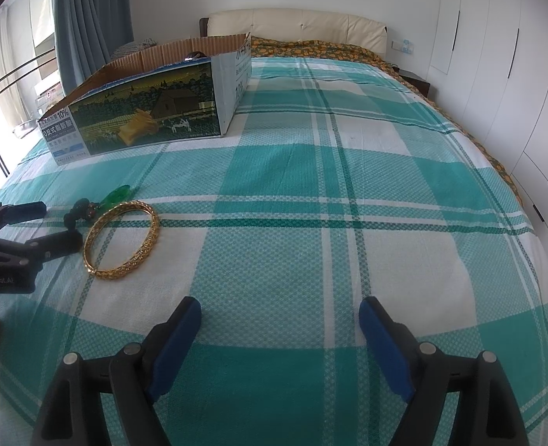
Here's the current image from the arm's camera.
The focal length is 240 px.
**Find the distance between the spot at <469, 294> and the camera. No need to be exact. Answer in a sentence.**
Along the camera's viewing axis, the spot at <469, 294> is 111 mm out.

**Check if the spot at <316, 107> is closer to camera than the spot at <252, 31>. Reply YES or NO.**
YES

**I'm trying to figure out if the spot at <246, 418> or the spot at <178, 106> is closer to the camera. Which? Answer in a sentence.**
For the spot at <246, 418> versus the spot at <178, 106>, closer to the camera is the spot at <246, 418>.

